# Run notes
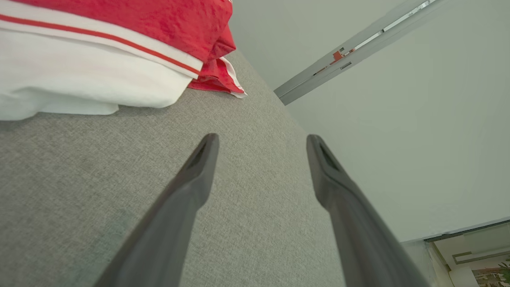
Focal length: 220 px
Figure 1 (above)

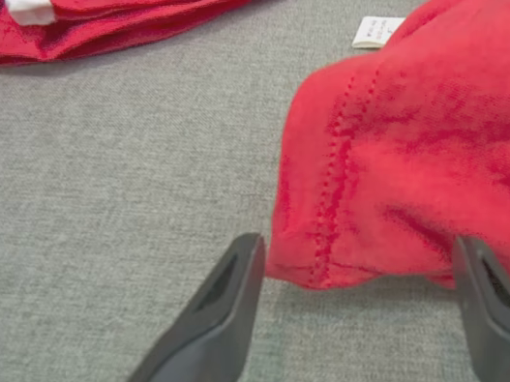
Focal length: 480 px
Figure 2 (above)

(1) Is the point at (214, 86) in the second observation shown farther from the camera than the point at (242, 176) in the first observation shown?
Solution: no
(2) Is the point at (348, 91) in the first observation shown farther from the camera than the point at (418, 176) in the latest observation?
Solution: yes
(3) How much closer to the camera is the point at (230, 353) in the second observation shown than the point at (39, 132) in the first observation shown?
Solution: 0.042 m
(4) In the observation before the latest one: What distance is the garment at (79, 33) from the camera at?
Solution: about 0.142 m
